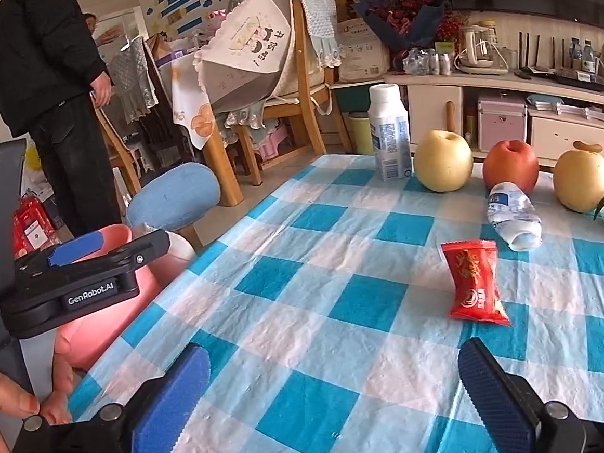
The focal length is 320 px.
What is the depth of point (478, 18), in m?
1.077
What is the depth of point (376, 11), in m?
1.111
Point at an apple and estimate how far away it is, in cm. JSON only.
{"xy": [511, 166], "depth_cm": 32.5}
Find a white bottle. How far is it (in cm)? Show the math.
Pixel: (390, 135)
Edge pixels: (370, 134), (409, 129)
Size in pixels = sqrt((409 - 370)^2 + (134 - 129)^2) = 39 px
Actual size: about 5.2 cm
Depth = focal length * actual size / size in pixels = 320 * 5.2 / 39 = 42.7 cm
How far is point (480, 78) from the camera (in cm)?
106.1
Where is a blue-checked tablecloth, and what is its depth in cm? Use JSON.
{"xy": [338, 410], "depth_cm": 19.9}
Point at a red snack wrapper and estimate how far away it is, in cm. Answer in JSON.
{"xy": [474, 283], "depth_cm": 22.9}
